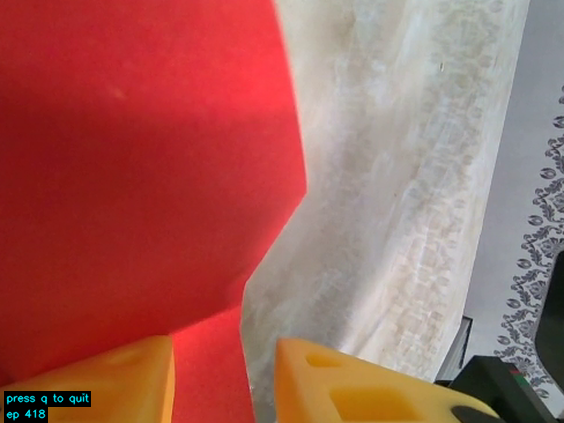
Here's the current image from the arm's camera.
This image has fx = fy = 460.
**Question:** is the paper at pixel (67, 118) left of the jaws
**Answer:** Yes.

